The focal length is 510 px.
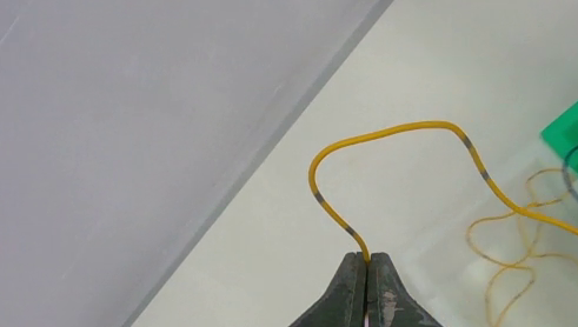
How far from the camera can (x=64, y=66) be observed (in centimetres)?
41.4

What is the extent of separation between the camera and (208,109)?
1.649 ft

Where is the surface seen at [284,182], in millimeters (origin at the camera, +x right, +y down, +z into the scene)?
(-3, 20, 517)

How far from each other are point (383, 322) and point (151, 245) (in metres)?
0.497

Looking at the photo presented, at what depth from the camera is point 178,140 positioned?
50.3cm

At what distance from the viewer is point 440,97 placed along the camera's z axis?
44.3cm

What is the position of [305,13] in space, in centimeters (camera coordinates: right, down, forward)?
(1.8, -14.3, 50.0)

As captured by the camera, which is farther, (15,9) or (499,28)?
(499,28)

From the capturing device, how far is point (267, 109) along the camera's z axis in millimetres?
541

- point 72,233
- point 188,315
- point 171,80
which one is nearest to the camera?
point 171,80

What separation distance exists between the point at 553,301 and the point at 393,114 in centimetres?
21.7

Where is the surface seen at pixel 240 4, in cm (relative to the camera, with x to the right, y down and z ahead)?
(-3.9, -13.7, 46.1)

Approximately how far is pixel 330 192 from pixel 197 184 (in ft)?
0.482

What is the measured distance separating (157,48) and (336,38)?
0.601ft

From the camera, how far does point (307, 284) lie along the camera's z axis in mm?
459

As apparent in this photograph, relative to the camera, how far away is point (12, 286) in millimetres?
495

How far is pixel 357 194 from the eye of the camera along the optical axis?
0.459 m

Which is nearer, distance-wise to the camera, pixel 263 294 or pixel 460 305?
pixel 460 305

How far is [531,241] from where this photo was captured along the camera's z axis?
34.9cm

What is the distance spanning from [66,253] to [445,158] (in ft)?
1.174

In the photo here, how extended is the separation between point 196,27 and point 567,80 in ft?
1.010

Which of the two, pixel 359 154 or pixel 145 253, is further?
pixel 145 253

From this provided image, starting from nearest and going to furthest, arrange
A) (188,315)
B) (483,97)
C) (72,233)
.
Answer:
(483,97) → (72,233) → (188,315)
